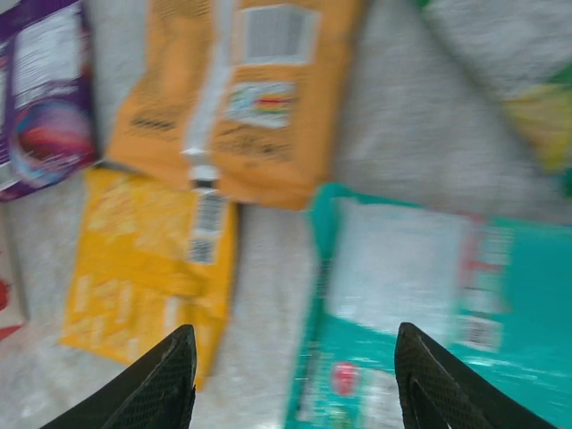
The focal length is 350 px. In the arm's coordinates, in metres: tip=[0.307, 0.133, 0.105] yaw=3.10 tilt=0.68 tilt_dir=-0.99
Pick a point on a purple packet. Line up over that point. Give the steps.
Purple packet: at (48, 143)
Going straight down, the gripper lands at: (362, 303)
Gap right in the picture ≈ -0.238 m
Gap up in the picture ≈ 0.103 m
Picture right, in the arm's axes = (cos(yaw), sin(yaw)) = (cos(3.10), sin(3.10)) = (-0.999, 0.042)
Picture up, in the arm's axes = (-sin(yaw), cos(yaw)) = (-0.042, -0.999)
Move = gap right × picture right + gap up × picture up = -0.238 × (-0.999, 0.042) + 0.103 × (-0.042, -0.999) = (0.233, -0.113) m
New position = tip + move = (0.307, 0.133) + (0.233, -0.113) = (0.540, 0.020) m
Distance to move = √(0.233² + (-0.113)²) = 0.259 m
Lined up before moving (within 0.02 m)? 0.259 ≥ 0.02, so no
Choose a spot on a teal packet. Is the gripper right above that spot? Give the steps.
Teal packet: at (481, 283)
Going straight down, the gripper lands at: (362, 303)
Gap right in the picture ≈ 0.048 m
Gap up in the picture ≈ 0.010 m
Picture right, in the arm's axes = (cos(yaw), sin(yaw)) = (cos(3.10), sin(3.10)) = (-0.999, 0.042)
Picture up, in the arm's axes = (-sin(yaw), cos(yaw)) = (-0.042, -0.999)
Move = gap right × picture right + gap up × picture up = 0.048 × (-0.999, 0.042) + 0.010 × (-0.042, -0.999) = (-0.048, -0.008) m
New position = tip + move = (0.307, 0.133) + (-0.048, -0.008) = (0.259, 0.125) m
Distance to move = √((-0.048)² + (-0.008)²) = 0.049 m
Lined up (within 0.02 m)? 0.049 ≥ 0.02, so no
